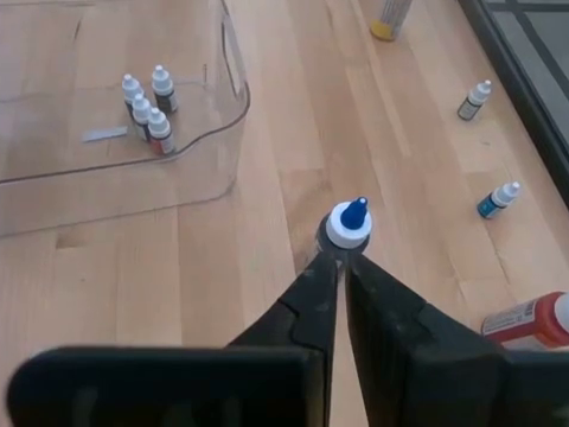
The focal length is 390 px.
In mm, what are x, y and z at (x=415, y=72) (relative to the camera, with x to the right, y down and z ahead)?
(152, -163, 437)

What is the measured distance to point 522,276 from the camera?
0.32m

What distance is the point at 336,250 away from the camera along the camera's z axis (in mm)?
245

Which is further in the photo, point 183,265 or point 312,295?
point 183,265

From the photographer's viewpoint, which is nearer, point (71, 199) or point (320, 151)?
point (71, 199)

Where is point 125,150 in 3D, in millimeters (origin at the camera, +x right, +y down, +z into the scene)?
(-142, -57, 351)

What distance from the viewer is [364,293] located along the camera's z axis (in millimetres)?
84

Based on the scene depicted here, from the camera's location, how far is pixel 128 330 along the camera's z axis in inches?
10.98

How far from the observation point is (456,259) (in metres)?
0.33

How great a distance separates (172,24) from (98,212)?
24.9cm

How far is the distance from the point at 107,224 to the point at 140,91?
0.12m

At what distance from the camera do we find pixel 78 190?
0.27 meters

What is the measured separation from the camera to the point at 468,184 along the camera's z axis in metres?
0.37

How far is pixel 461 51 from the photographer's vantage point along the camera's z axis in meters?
0.46

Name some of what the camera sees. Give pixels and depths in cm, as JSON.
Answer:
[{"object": "larger blue-tipped bottle", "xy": [349, 225], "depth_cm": 23.5}]

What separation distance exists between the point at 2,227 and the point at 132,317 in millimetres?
118

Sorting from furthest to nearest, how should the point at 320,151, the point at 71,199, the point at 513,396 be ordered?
the point at 320,151 → the point at 71,199 → the point at 513,396

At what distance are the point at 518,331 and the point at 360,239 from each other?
0.463 ft
